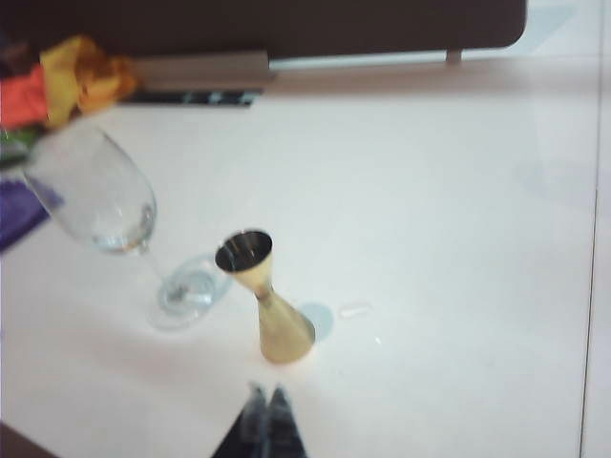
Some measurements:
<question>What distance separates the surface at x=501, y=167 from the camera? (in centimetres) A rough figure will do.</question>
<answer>From the viewpoint of this photo, the surface at x=501, y=167 is 49 cm away.</answer>
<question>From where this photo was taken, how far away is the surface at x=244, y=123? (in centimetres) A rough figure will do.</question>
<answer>Relative to the camera, the surface at x=244, y=123 sits at a depth of 72 cm.</answer>
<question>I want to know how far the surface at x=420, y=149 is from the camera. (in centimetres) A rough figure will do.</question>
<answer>Looking through the camera, the surface at x=420, y=149 is about 55 cm away.</answer>
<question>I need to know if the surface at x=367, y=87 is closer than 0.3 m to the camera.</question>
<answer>no</answer>
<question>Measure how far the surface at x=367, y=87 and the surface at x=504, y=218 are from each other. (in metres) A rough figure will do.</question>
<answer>Measured point to point, the surface at x=367, y=87 and the surface at x=504, y=218 are 0.36 m apart.</answer>
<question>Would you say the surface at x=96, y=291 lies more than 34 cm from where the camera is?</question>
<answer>yes</answer>
